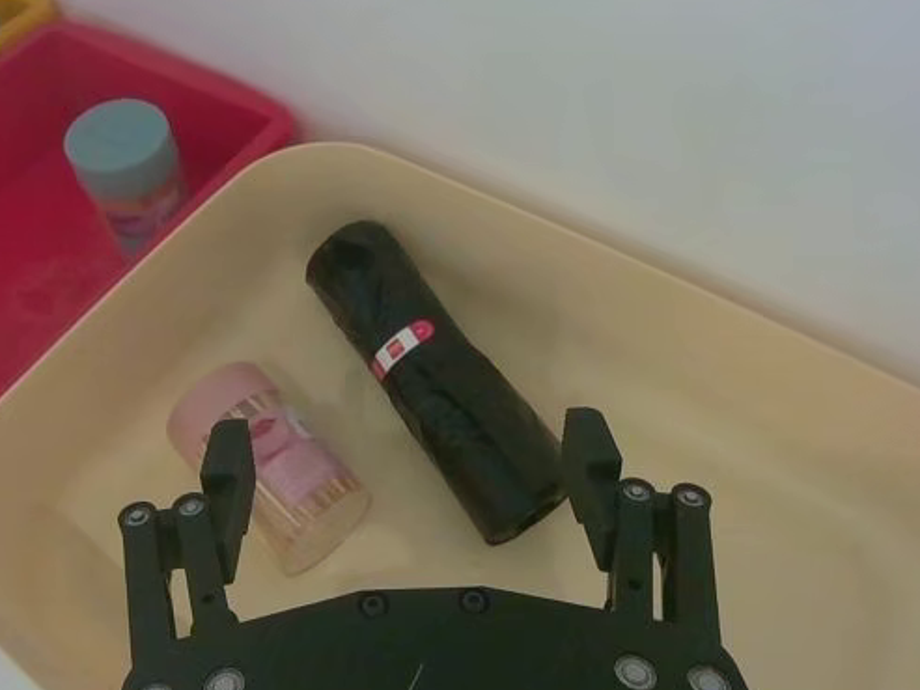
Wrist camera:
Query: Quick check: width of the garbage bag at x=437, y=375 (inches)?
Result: 1.7 in
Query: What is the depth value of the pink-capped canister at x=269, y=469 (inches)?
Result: 11.6 in
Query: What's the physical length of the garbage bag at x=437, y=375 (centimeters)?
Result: 16.1 cm
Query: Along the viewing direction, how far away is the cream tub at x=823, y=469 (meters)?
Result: 0.302 m
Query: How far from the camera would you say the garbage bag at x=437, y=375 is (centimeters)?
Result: 31.3 cm
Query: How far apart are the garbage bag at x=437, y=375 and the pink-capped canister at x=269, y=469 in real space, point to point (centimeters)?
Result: 8.0 cm
